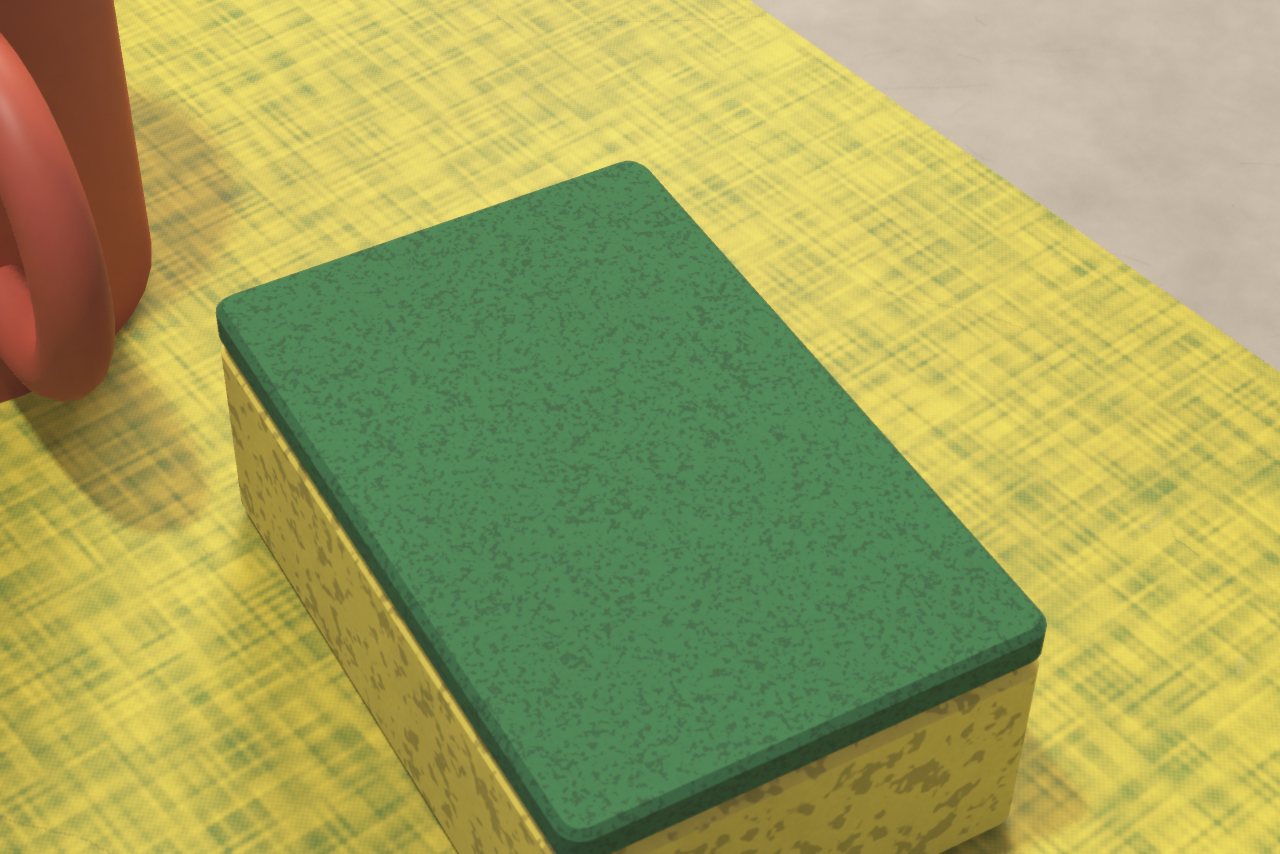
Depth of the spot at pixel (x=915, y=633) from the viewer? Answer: 289 mm
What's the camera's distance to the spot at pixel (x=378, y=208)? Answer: 400 mm
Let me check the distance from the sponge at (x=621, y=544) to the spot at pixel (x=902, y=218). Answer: 121 mm
